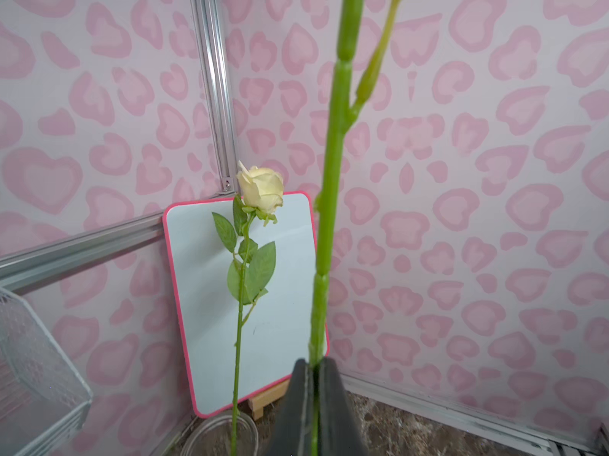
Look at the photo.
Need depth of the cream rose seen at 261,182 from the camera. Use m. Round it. approx. 0.32 m
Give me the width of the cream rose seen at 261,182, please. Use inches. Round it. approx. 2 in
